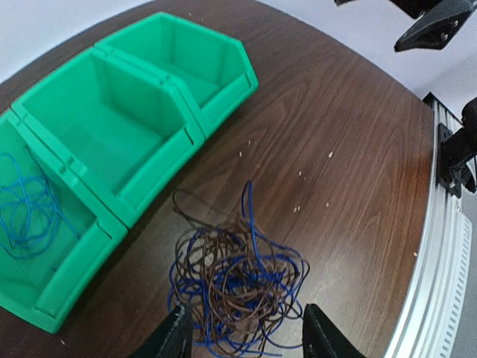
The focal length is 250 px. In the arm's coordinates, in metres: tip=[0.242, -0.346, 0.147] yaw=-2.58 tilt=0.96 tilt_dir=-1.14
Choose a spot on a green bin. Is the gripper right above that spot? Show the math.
Green bin: at (206, 63)
Going straight down, the gripper lands at: (221, 316)
Gap right in the image ≈ -0.043 m
Gap up in the image ≈ 0.306 m
Image right, in the arm's axes = (cos(yaw), sin(yaw)) = (cos(-2.58), sin(-2.58)) = (-0.846, -0.533)
Image up, in the arm's axes = (-sin(yaw), cos(yaw)) = (0.533, -0.846)
Move = gap right × image right + gap up × image up = -0.043 × (-0.846, -0.533) + 0.306 × (0.533, -0.846) = (0.199, -0.236) m
Target = tip + move = (0.242, -0.346) + (0.199, -0.236) = (0.441, -0.582) m
Distance to move = √(0.199² + (-0.236)²) = 0.309 m
Lined up (within 0.02 m)? 0.309 ≥ 0.02, so no
